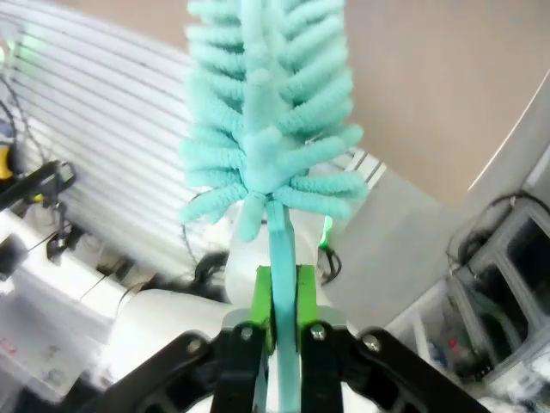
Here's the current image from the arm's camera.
### The spot at (509, 28) and the spot at (428, 286): which is further from the camera? Tell me briefly.
The spot at (428, 286), I'd say.

### The spot at (400, 297) and the spot at (510, 257): which is further from the camera? Tell me briefly.
The spot at (400, 297), I'd say.

### The spot at (458, 27) and the spot at (361, 187): which is further from the camera? Tell me briefly.
The spot at (458, 27), I'd say.

### How far away does the spot at (222, 181) sit from the point where this was shot? Answer in a sentence.
I'd estimate 11.7 centimeters.

